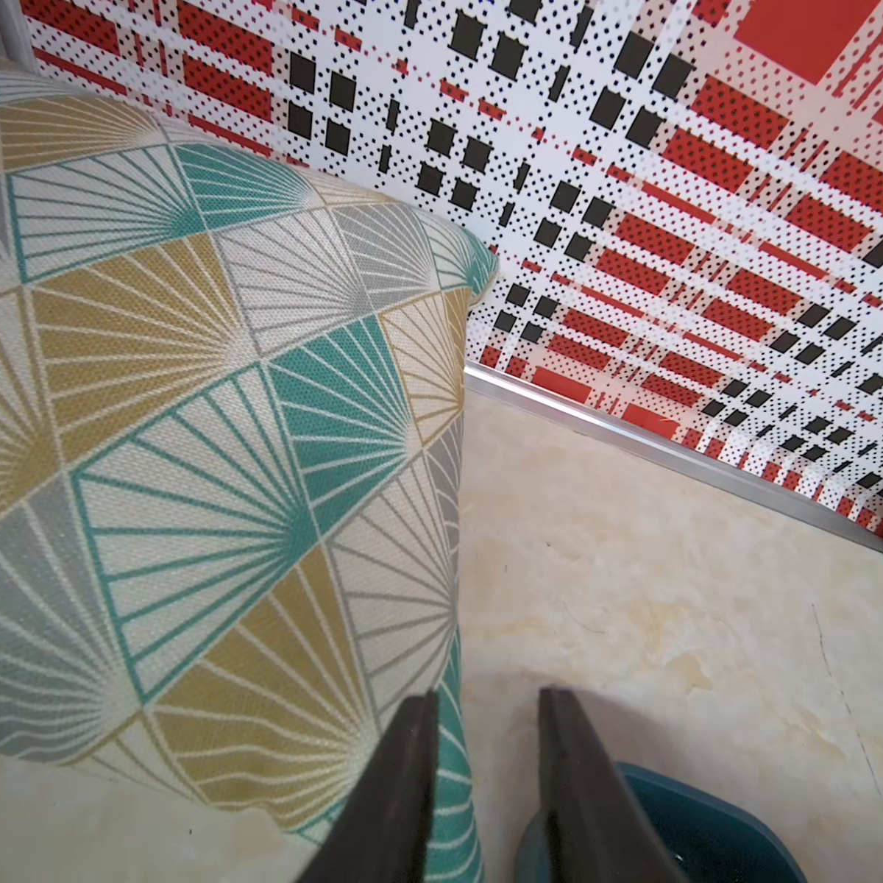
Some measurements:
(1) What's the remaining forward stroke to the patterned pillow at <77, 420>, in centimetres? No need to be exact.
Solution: I'd say 9cm.
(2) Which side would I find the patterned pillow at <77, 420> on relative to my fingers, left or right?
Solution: Left!
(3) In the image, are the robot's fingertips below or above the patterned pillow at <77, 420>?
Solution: In the image, the robot's fingertips are below the patterned pillow at <77, 420>.
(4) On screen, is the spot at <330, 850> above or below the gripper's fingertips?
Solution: The spot at <330, 850> appears below the gripper's fingertips in the picture.
